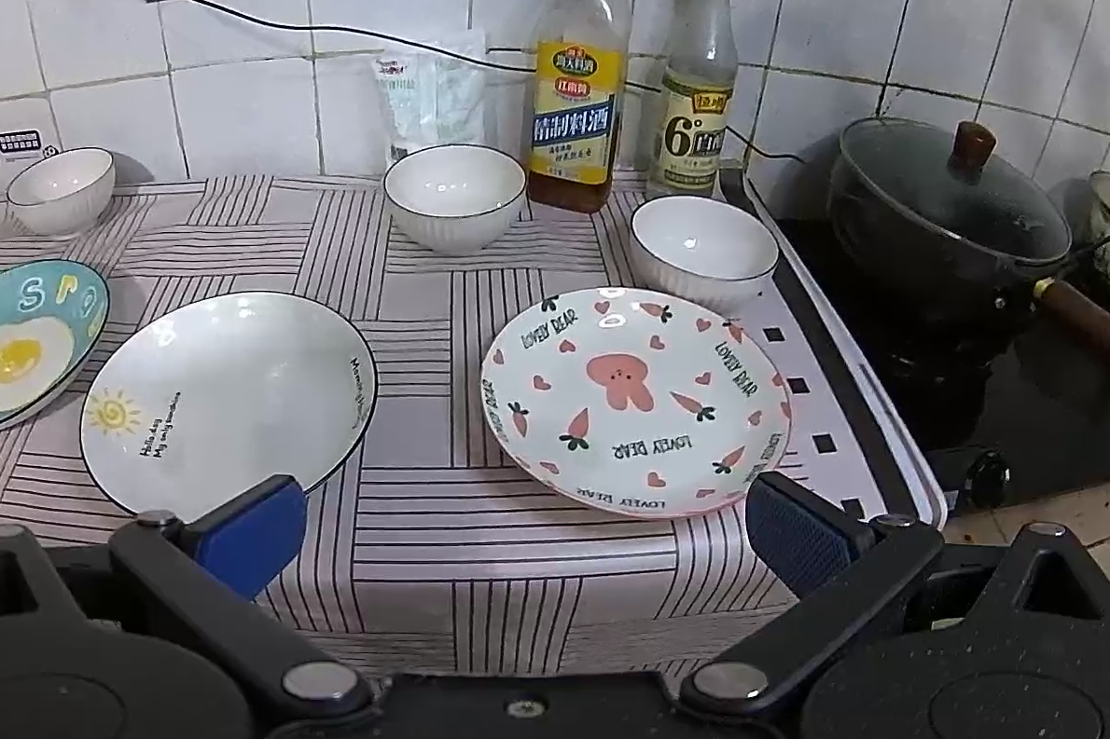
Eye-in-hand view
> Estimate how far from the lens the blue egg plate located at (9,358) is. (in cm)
45.0 cm
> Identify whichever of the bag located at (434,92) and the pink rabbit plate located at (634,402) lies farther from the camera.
The bag
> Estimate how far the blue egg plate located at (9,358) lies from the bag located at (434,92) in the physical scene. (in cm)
44.0 cm
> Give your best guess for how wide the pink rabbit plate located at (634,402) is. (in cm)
19.9 cm
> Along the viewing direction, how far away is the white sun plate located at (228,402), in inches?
17.4 in
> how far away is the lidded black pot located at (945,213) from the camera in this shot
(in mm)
506 mm
